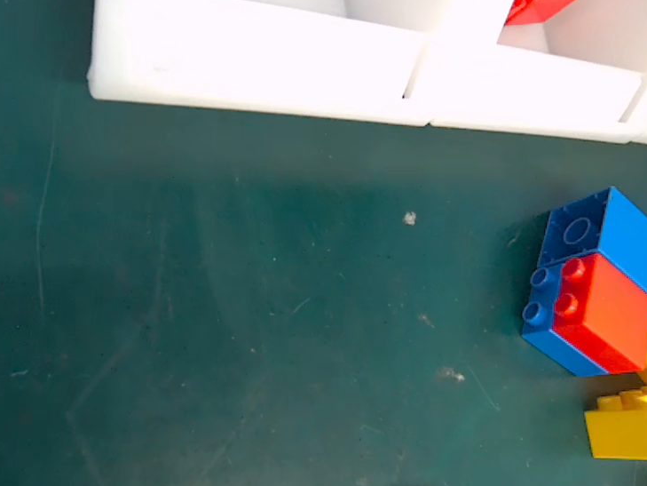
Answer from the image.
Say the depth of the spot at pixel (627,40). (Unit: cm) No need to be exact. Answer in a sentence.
The spot at pixel (627,40) is at a depth of 28 centimetres.
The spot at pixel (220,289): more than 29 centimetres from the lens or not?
no
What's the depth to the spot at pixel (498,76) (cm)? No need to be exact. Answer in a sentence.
From the viewpoint of this photo, the spot at pixel (498,76) is 22 centimetres away.
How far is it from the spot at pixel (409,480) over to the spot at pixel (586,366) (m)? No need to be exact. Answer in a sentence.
The actual distance between the spot at pixel (409,480) and the spot at pixel (586,366) is close to 0.10 metres.
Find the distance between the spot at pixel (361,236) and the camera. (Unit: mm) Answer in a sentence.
Along the camera's viewing axis, the spot at pixel (361,236) is 227 millimetres out.
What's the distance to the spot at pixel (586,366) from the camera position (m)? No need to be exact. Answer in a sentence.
From where the picture was taken, the spot at pixel (586,366) is about 0.26 metres away.
